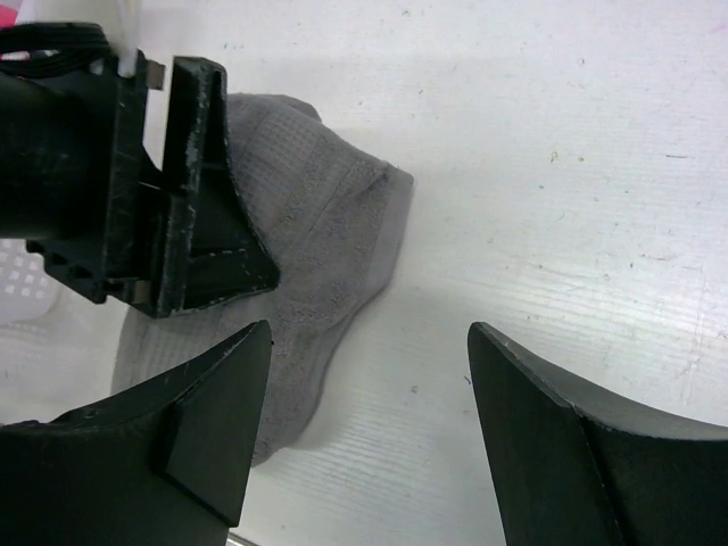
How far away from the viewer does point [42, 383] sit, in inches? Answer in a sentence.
The distance between the lens and point [42, 383] is 14.0 in.
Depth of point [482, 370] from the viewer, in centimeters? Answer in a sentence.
Along the camera's viewing axis, point [482, 370] is 13.2 cm out.
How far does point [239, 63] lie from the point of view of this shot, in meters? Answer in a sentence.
Point [239, 63] sits 0.366 m from the camera.
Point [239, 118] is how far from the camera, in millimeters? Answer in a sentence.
Along the camera's viewing axis, point [239, 118] is 224 mm out.
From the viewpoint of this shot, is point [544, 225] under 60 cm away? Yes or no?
yes
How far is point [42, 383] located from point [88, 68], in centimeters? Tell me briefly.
Straight-line distance, point [42, 383] to point [88, 68]: 30.6 cm.
